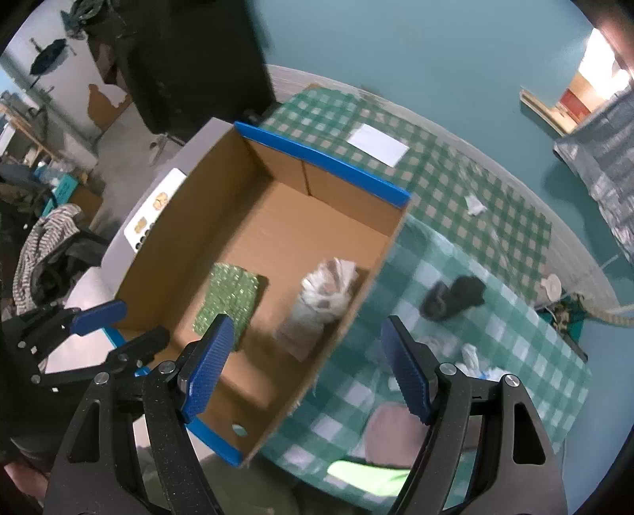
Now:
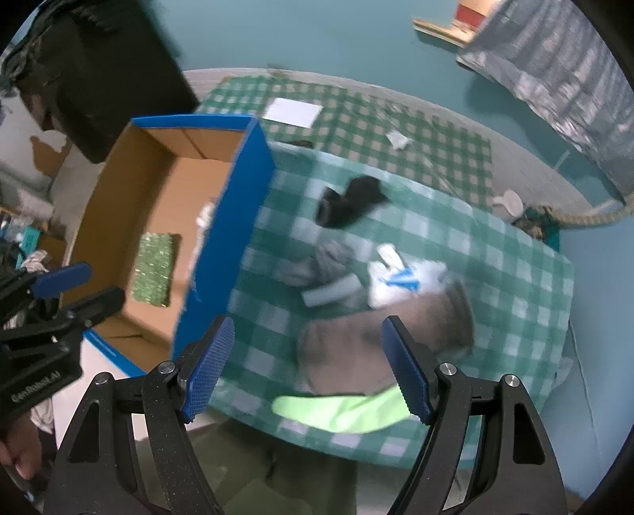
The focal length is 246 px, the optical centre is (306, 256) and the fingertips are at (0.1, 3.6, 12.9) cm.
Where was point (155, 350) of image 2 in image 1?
[226, 406]
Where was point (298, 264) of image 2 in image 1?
[390, 347]
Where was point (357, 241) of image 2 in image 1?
[447, 336]
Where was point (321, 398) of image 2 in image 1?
[373, 467]
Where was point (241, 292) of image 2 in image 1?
[328, 361]
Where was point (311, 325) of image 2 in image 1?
[388, 406]
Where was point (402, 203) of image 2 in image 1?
[491, 306]
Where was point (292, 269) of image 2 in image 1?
[383, 351]
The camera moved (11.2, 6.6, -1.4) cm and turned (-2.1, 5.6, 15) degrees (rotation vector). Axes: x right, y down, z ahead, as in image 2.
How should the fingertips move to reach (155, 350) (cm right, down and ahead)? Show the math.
Same point in image 1: (226, 406)
Lens distortion: too large to triangulate
Depth ≈ 27.2 cm
Right of the camera ≈ -20.7 cm
Down from the camera ≈ 12.9 cm
Offset = (right, down, depth) − fingertips = (-20.7, 12.9, 27.2) − (0.1, 3.6, 12.9) = (-20.8, 9.3, 14.3) cm
Between the fingers? no
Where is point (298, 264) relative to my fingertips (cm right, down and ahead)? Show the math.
Same point in image 1: (390, 347)
Lens distortion: too large to triangulate
Depth ≈ 28.6 cm
Right of the camera = (x − centre x) × depth / focal length = (298 − 306) × 28.6 / 246 = -0.9 cm
Down from the camera = (y − centre y) × depth / focal length = (264 − 256) × 28.6 / 246 = 0.9 cm
Offset = (right, down, depth) − fingertips = (-0.9, 0.9, 28.6) − (0.1, 3.6, 12.9) = (-1.0, -2.7, 15.7) cm
Between the fingers? no
